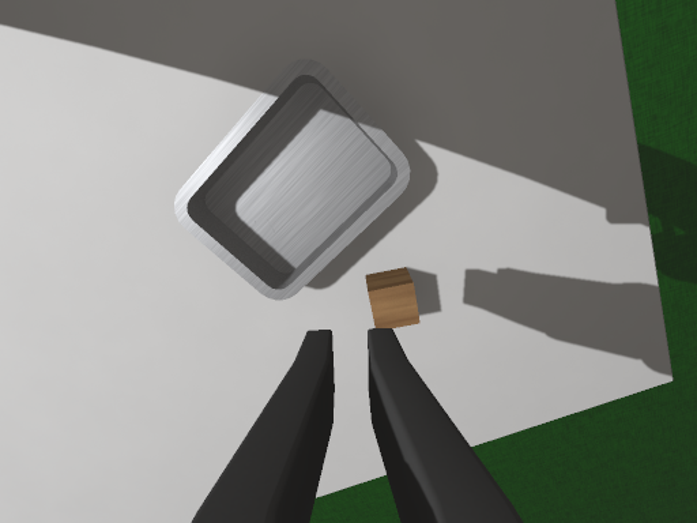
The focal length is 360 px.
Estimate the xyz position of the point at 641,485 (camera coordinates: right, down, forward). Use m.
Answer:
(1.059, 0.808, 1.295)

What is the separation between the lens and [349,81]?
19.9 centimetres

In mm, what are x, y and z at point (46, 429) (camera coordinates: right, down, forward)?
(-230, 128, 274)

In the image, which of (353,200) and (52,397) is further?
(52,397)

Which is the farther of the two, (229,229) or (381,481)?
(381,481)

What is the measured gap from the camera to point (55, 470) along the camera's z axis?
28.7cm

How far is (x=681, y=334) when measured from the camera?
1093mm

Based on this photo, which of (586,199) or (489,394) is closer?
(586,199)

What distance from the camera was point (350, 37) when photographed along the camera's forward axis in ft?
0.629

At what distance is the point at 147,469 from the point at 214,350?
0.128 meters

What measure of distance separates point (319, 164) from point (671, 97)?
3.615ft

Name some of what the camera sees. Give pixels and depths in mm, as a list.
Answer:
- cube (392, 298): 212 mm
- tray (293, 181): 213 mm

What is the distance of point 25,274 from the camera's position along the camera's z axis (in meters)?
0.233

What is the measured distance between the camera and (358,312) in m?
0.245

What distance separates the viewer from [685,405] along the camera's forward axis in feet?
3.873

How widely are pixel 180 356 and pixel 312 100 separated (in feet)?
0.634

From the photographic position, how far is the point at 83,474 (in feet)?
0.947

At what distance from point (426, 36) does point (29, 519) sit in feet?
1.557
